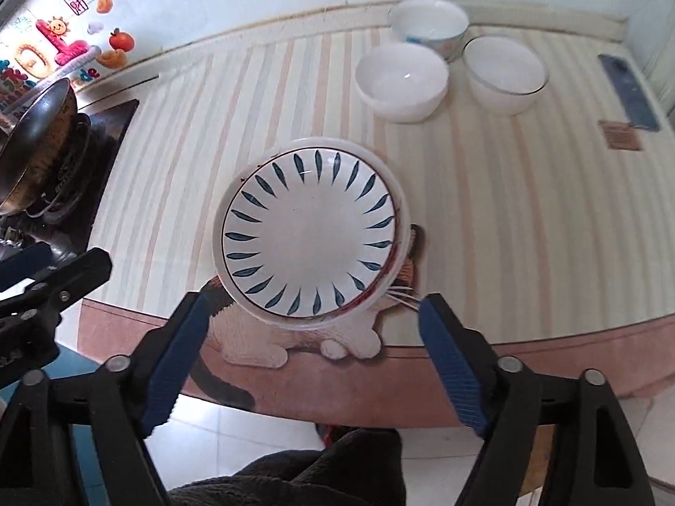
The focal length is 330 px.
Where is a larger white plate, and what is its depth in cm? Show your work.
Pixel: (315, 142)
Endpoints: (215, 263), (404, 198)
Size in the image = sqrt((404 - 215)^2 + (263 - 198)^2) = 200 px
Actual size: about 20.5 cm
Depth = focal length * actual size / size in the image = 330 * 20.5 / 200 = 33.8 cm
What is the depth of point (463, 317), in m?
0.29
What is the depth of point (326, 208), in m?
0.36
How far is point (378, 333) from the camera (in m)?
0.31
